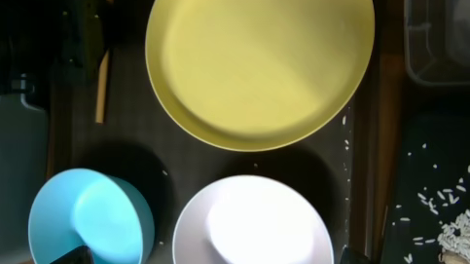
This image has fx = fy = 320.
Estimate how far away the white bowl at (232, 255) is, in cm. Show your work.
Real size ≈ 12.0 cm
Endpoints: (173, 255), (332, 255)
Size in the image = 332 - 173 = 159 px
Depth = focal length * real size / size in the image = 320 * 12.0 / 159 = 24.2 cm
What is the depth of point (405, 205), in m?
0.243
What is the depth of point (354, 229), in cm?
25.3
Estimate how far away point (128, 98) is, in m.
0.307
